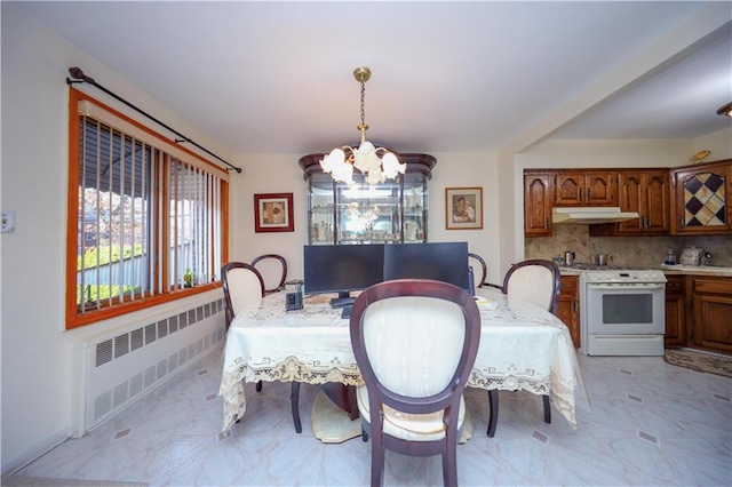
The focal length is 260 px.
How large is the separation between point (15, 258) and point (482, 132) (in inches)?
140

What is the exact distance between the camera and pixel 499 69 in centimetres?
174

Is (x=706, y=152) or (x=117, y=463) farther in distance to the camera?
(x=706, y=152)

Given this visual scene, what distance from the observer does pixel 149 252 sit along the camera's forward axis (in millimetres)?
2133

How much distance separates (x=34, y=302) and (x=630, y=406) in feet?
12.0

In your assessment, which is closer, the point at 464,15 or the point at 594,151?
the point at 464,15

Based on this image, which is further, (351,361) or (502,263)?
(502,263)

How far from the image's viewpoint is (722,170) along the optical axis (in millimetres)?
2615

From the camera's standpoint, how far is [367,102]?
84.2 inches

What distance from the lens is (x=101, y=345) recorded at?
5.25 feet

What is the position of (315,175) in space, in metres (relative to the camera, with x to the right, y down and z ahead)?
(-0.61, -0.82, 3.12)

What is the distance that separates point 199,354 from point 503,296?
2.74m

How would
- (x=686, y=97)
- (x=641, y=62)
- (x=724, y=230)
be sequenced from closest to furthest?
(x=641, y=62) → (x=686, y=97) → (x=724, y=230)

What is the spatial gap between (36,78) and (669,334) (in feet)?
17.7

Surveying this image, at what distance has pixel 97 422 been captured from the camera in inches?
62.2

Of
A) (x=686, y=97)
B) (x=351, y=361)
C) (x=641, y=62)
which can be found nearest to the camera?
(x=351, y=361)

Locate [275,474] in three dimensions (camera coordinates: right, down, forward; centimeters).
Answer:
(-44, 113, 127)

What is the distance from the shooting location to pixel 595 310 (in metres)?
2.63

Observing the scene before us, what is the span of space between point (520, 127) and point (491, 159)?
691 mm

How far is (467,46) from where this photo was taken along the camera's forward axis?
5.00ft

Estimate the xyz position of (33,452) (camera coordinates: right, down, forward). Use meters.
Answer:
(-1.71, 1.07, 1.33)

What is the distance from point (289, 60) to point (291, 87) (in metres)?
0.29

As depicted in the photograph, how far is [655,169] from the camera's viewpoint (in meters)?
2.96
